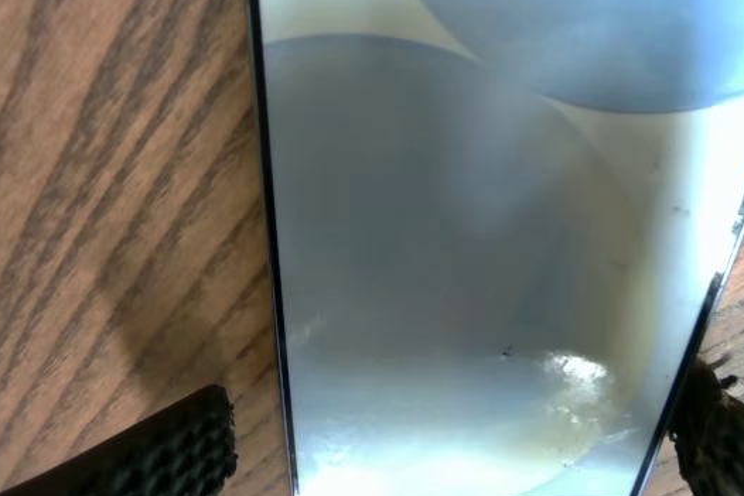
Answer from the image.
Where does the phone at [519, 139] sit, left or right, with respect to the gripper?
right
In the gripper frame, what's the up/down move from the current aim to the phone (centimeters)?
5.7 up
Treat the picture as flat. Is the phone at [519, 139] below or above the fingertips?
above
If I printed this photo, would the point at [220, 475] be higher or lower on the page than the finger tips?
lower
